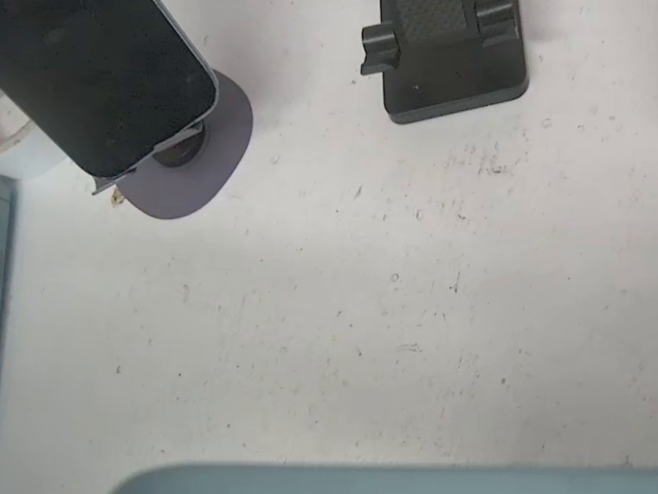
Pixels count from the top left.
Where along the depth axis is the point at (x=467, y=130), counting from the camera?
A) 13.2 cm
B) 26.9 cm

B) 26.9 cm

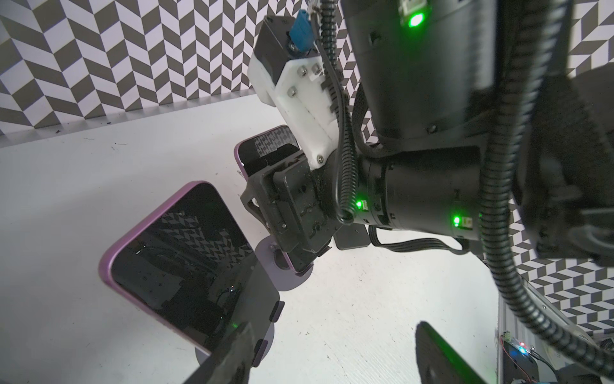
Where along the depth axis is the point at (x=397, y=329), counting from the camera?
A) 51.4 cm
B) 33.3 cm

B) 33.3 cm

